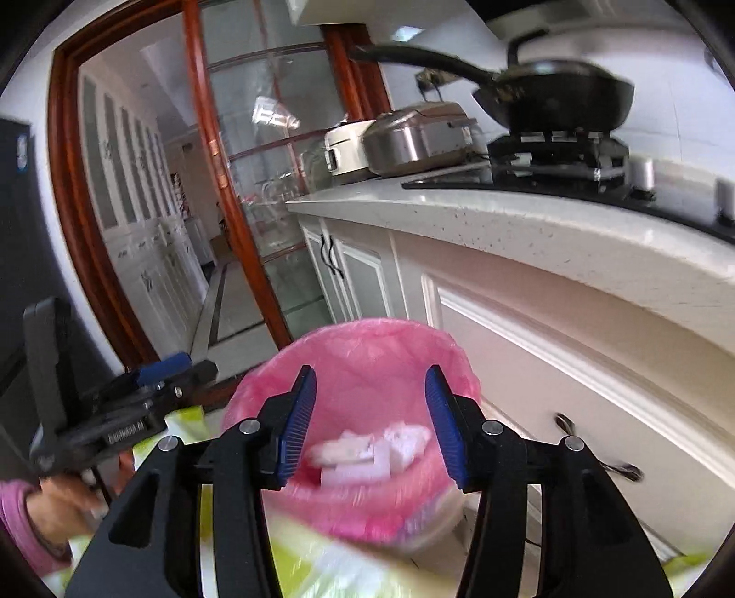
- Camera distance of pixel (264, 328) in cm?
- 194 centimetres
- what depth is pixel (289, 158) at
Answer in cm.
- 114 centimetres
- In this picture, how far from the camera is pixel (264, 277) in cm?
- 123 centimetres
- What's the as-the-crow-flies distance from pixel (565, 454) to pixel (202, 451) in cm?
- 12 centimetres
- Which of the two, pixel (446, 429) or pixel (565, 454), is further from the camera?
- Pixel (446, 429)
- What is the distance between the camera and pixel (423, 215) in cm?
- 29 centimetres
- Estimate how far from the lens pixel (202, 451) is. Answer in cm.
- 7 centimetres
